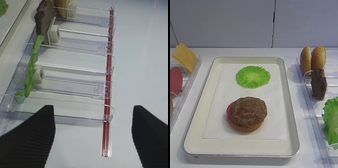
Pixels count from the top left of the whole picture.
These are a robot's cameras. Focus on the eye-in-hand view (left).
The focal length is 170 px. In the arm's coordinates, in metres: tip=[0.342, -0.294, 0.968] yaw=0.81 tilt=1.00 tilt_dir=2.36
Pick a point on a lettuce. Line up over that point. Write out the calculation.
Lettuce: at (32, 69)
Going straight down, the gripper lands at: (89, 159)
Offset right in the image ≈ -0.078 m
Offset up in the image ≈ 0.090 m
Image right, in the arm's axes = (cos(yaw), sin(yaw)) = (cos(0.81), sin(0.81)) = (0.689, 0.724)
Image up, in the arm's axes = (-sin(yaw), cos(yaw)) = (-0.724, 0.689)
Move = offset right * image right + offset up * image up = -0.078 * (0.689, 0.724) + 0.090 * (-0.724, 0.689) = (-0.119, 0.006) m
New position = tip + move = (0.342, -0.294) + (-0.119, 0.006) = (0.223, -0.288) m
Length of the move = sqrt((-0.119)^2 + 0.006^2) = 0.119 m
Lined up to begin with (within 0.02 m)? 0.119 >= 0.02, so no
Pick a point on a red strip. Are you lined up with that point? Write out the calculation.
Red strip: at (107, 105)
Going straight down, the gripper lands at: (89, 159)
Offset right in the image ≈ 0.033 m
Offset up in the image ≈ 0.092 m
Image right, in the arm's axes = (cos(yaw), sin(yaw)) = (cos(0.81), sin(0.81)) = (0.689, 0.724)
Image up, in the arm's axes = (-sin(yaw), cos(yaw)) = (-0.724, 0.689)
Move = offset right * image right + offset up * image up = 0.033 * (0.689, 0.724) + 0.092 * (-0.724, 0.689) = (-0.044, 0.087) m
New position = tip + move = (0.342, -0.294) + (-0.044, 0.087) = (0.298, -0.207) m
Length of the move = sqrt((-0.044)^2 + 0.087^2) = 0.097 m
Lined up (within 0.02 m)? 0.097 >= 0.02, so no
